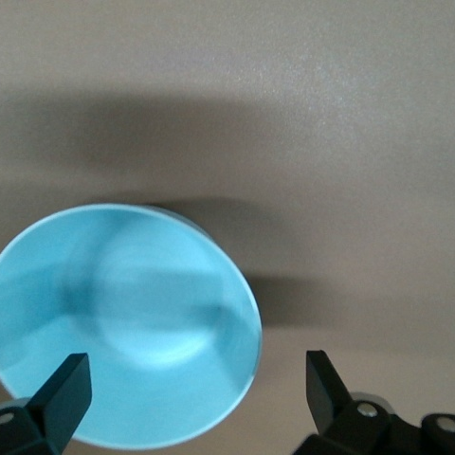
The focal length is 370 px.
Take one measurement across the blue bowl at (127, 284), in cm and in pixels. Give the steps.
Actual size ≈ 12.4 cm
Opposite edges: (7, 246), (240, 401)
Size in pixels = √((240 - 7)² + (401 - 246)²) = 280 px
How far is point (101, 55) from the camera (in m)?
0.166
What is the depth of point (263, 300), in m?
0.202
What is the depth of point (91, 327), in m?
0.205
